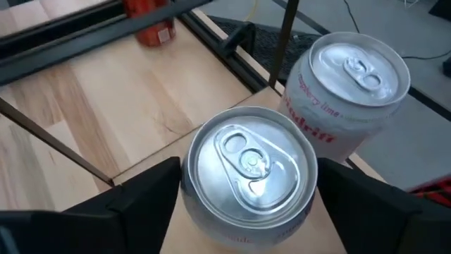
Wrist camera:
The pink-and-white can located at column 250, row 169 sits nine centimetres from the camera.
